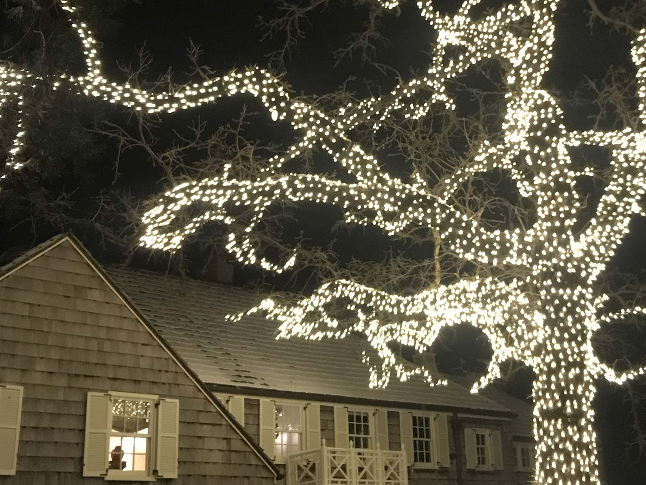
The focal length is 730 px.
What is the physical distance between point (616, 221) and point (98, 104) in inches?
391

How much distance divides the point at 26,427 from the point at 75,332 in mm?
1604

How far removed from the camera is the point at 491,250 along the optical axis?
11248 millimetres

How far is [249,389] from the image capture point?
50.2 ft

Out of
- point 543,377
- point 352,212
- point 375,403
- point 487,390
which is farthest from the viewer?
point 487,390

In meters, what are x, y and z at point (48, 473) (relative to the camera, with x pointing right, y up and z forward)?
(-4.03, -3.39, 10.58)

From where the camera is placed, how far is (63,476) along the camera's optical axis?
10733 mm

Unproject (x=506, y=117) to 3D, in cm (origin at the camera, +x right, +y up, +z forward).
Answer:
(284, 193, 1128)

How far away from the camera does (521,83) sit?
11366 mm

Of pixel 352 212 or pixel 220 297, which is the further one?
pixel 220 297

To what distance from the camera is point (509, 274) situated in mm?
11481

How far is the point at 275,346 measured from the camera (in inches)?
711

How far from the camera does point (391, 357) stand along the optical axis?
1350 cm

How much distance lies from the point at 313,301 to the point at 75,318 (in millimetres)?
3949

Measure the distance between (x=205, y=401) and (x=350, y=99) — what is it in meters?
5.73

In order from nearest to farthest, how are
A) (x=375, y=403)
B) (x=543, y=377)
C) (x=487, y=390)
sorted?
(x=543, y=377), (x=375, y=403), (x=487, y=390)

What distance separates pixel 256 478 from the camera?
12.8 meters

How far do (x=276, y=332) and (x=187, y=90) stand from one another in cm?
914

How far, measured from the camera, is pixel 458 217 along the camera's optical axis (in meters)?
11.3

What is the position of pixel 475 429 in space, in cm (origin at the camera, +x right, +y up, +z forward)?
(433, -533, 2073)

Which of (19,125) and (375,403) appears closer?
(19,125)

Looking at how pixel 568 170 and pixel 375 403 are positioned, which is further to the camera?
pixel 375 403

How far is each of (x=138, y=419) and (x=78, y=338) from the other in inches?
68.7
